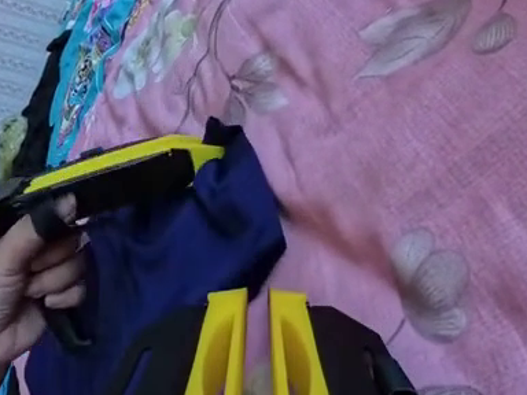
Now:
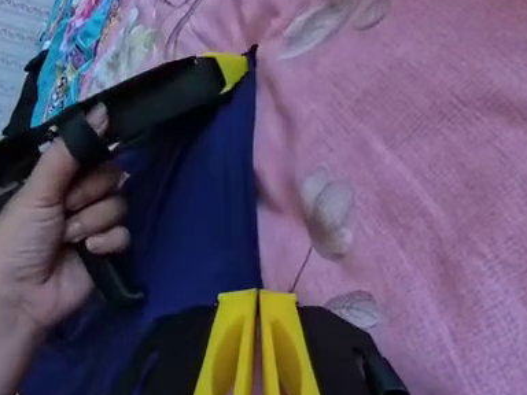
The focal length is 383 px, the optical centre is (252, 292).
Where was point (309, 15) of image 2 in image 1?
[397, 20]
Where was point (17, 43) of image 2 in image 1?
[40, 21]
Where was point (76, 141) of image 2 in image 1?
moved
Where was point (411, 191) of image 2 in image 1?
out of view
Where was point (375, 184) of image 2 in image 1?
[497, 260]
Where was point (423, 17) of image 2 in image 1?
out of view
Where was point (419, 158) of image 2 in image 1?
out of view
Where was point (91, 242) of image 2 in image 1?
moved
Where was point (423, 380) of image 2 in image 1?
out of view
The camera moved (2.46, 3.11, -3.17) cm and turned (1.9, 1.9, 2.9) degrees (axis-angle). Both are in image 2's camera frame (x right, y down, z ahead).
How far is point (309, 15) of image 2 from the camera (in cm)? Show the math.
In image 1: (397, 20)
Lens distortion: too large to triangulate
Depth ~ 17.5 cm
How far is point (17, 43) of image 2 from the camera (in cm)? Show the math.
In image 1: (40, 21)
Lens distortion: too large to triangulate
Depth ~ 128.8 cm
